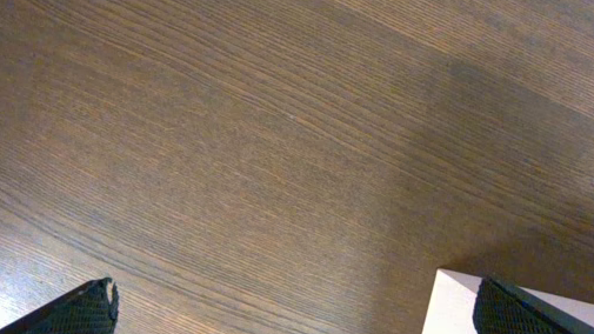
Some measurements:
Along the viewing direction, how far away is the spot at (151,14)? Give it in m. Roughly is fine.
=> Around 0.31 metres
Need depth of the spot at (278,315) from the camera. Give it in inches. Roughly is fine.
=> Around 12 inches
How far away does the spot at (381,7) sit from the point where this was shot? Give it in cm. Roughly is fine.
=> Around 31 centimetres
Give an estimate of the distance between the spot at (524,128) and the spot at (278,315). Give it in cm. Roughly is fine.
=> Around 25 centimetres
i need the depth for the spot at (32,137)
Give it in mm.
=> Around 309 millimetres
